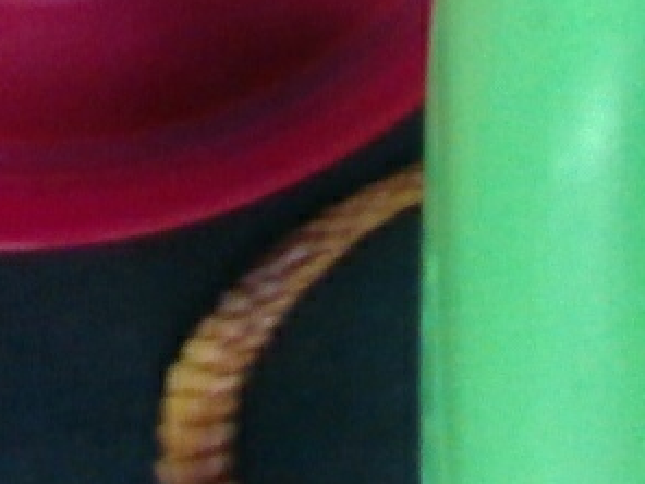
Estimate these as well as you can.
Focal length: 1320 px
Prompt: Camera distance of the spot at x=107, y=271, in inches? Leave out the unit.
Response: 7.9

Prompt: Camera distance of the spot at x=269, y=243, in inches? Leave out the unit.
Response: 7.8

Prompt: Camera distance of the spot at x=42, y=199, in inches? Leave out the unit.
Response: 7.4

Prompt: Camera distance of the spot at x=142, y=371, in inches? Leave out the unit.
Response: 7.8

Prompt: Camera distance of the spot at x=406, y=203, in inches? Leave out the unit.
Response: 7.7

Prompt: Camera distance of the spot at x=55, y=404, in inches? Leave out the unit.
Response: 7.9

